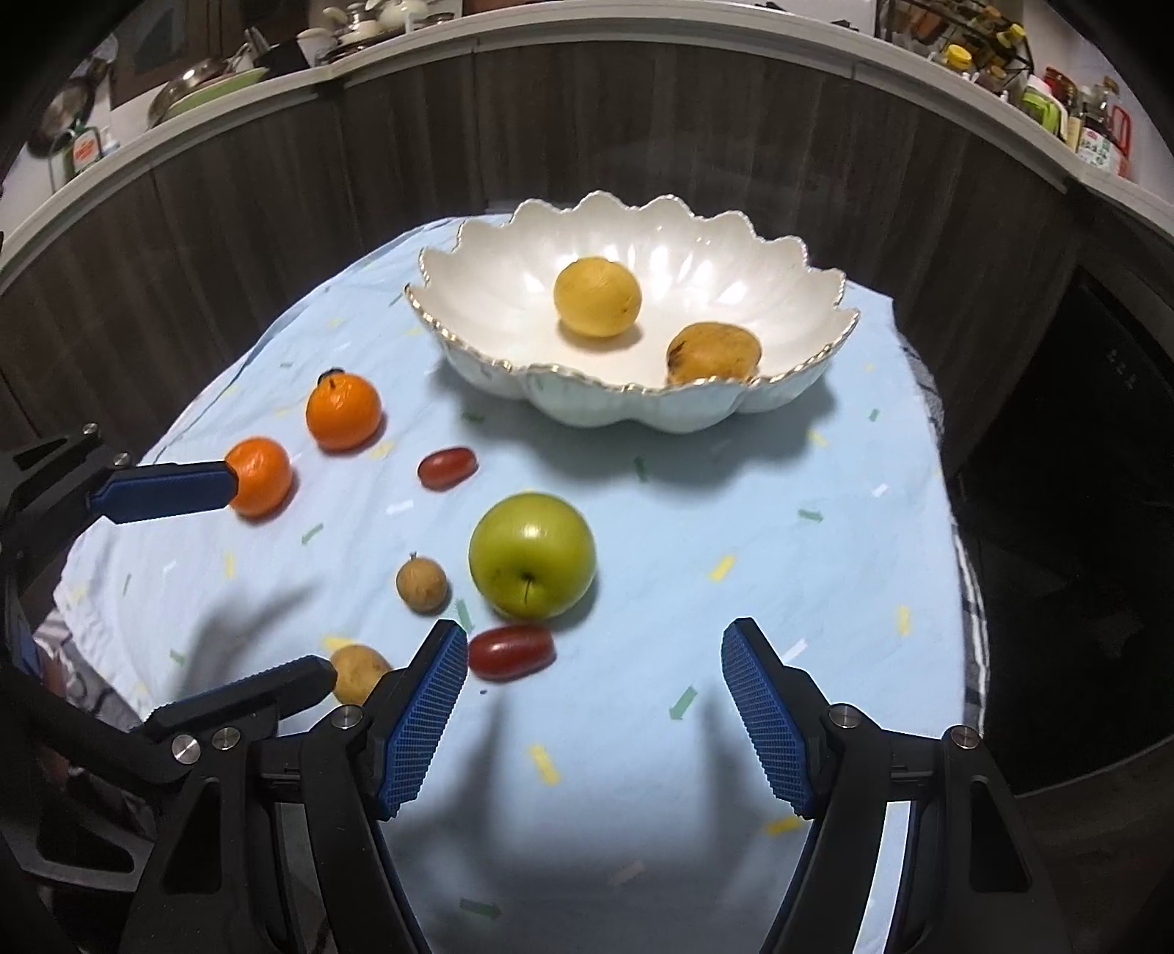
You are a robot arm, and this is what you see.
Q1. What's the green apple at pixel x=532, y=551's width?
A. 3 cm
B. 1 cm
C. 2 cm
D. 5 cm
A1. D. 5 cm

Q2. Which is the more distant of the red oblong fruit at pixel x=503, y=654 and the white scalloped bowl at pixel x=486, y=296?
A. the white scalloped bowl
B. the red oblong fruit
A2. A. the white scalloped bowl

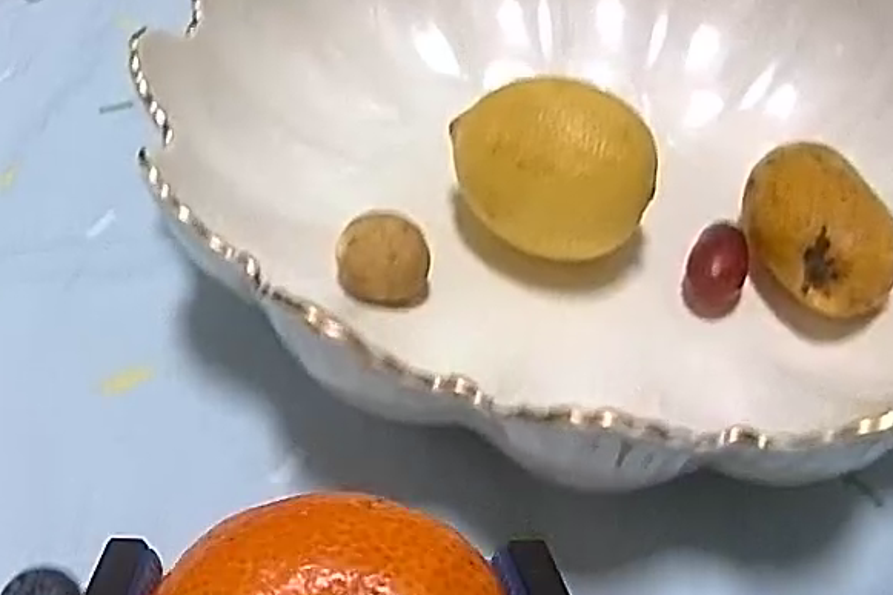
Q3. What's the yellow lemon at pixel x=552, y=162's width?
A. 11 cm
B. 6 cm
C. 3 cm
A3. B. 6 cm

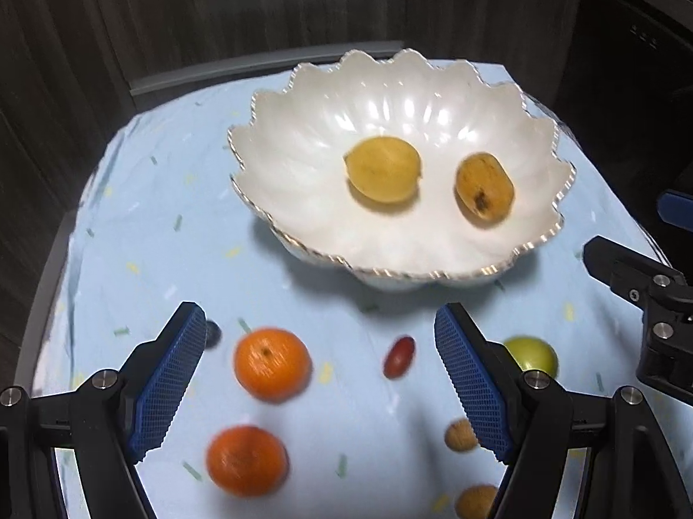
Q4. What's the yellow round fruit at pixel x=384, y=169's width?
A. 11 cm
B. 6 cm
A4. B. 6 cm

